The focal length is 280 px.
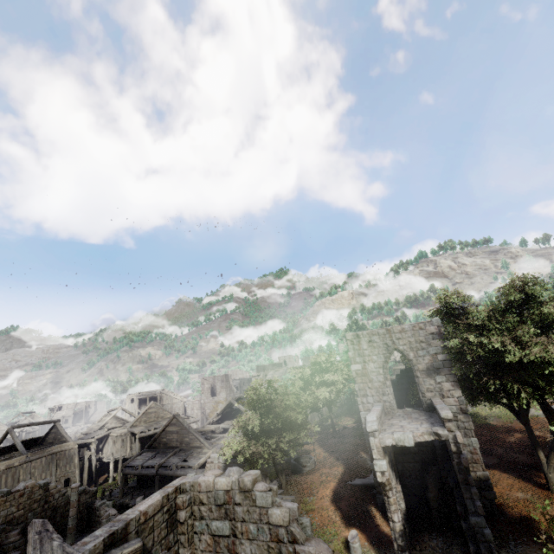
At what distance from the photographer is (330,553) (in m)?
8.25

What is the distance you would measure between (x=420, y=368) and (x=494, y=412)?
15645 millimetres

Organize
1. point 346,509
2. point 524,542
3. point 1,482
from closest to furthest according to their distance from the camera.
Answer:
point 524,542 → point 346,509 → point 1,482

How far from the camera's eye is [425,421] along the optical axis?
46.8 ft

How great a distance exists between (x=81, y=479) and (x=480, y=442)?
164 feet

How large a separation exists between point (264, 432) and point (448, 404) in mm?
11962

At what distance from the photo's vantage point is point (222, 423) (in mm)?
36156

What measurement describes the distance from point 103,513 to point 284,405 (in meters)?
18.9

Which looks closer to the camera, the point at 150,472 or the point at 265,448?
the point at 265,448

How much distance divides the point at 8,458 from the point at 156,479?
18669 mm

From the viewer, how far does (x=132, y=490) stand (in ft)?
81.7

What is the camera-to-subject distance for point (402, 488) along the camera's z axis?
631 inches

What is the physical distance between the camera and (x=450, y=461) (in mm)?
14453

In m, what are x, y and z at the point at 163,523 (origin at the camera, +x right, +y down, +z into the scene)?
(-3.70, 7.99, 8.99)

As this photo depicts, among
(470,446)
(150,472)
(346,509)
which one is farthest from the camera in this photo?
(150,472)

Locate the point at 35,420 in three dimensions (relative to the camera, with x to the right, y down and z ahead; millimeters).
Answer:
(-63914, 37981, 73438)

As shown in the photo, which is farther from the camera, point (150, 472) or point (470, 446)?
point (150, 472)

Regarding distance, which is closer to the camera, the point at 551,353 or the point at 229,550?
the point at 229,550

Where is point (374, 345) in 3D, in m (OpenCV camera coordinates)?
(6.60, 4.67, 18.78)

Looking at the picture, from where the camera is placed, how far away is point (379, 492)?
54.6ft

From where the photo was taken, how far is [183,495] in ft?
31.9

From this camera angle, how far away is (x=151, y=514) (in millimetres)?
8625

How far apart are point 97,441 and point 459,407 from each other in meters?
47.5
